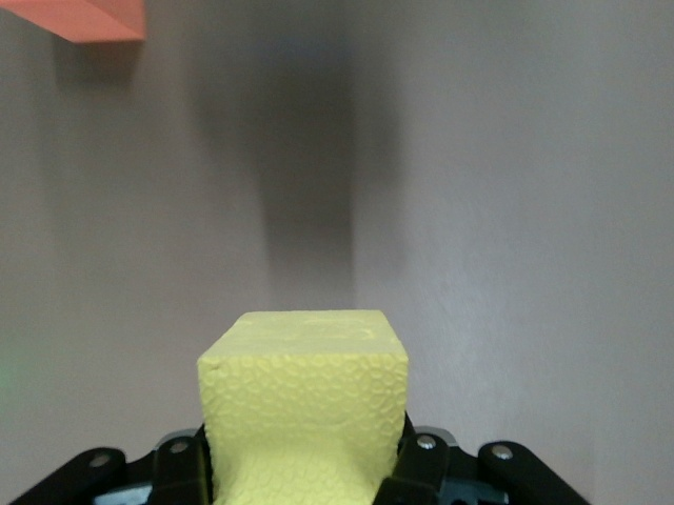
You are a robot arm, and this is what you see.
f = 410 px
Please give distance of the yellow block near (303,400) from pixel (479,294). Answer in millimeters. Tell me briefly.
Roughly 207 mm.
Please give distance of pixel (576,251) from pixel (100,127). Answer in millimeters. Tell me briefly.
Roughly 352 mm.
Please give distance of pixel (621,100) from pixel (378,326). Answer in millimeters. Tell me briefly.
Roughly 236 mm.
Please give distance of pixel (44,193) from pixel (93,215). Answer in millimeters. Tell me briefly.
Roughly 43 mm.
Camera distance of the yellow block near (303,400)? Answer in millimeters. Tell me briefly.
Roughly 109 mm from the viewpoint.
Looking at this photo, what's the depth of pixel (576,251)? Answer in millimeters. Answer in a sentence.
That's 273 mm.
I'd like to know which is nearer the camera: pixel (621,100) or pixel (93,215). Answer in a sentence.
That's pixel (621,100).
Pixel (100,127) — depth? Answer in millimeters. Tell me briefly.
Around 301 mm.
